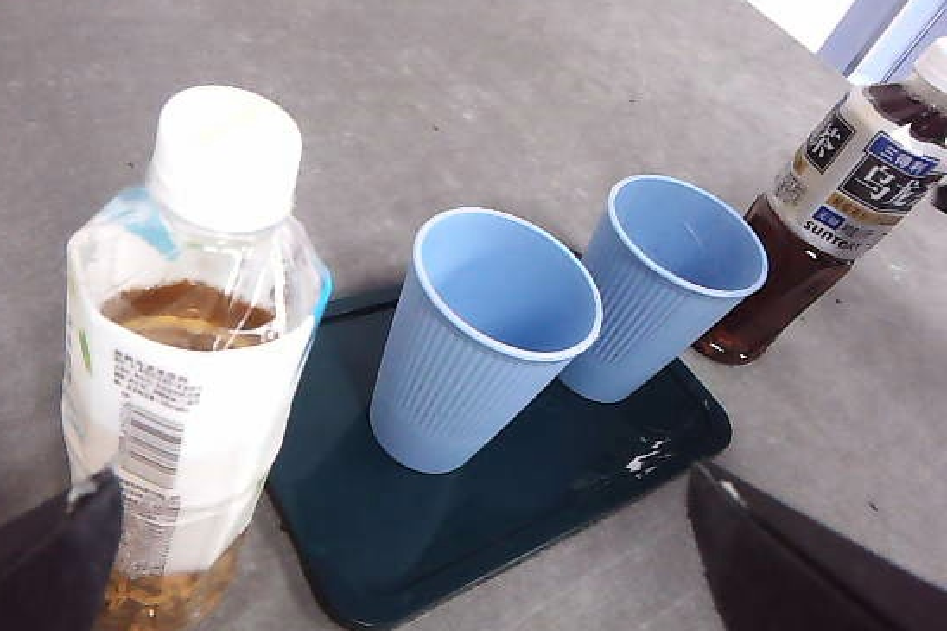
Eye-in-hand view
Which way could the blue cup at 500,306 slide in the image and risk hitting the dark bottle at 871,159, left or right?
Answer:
right
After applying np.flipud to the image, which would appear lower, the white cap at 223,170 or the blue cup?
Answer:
the white cap
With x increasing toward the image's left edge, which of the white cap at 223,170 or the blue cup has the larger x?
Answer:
the white cap
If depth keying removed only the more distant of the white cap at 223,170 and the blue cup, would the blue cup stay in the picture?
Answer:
no
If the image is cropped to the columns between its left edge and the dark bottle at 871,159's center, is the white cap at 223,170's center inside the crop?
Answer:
yes
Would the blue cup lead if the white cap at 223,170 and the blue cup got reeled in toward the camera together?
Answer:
no
